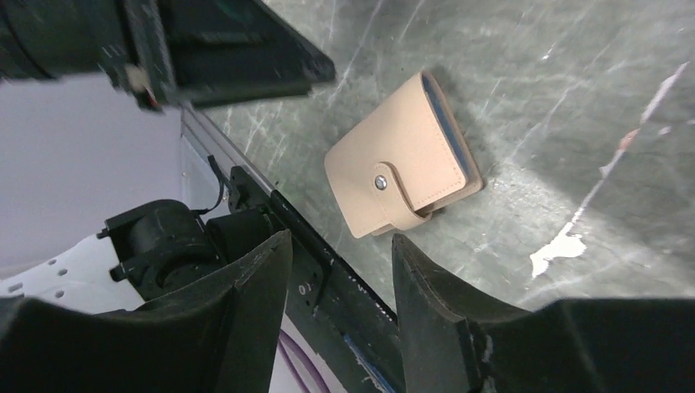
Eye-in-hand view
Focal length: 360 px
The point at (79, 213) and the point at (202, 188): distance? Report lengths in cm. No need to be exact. Roughly 19 centimeters
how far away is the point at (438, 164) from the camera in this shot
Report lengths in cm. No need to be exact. Roughly 20 centimeters
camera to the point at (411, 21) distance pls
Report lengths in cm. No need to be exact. Roughly 22 centimeters
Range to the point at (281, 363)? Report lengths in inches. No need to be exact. Roughly 17 inches
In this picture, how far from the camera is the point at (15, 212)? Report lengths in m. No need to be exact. Roughly 0.49 meters
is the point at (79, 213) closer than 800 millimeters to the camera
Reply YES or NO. YES
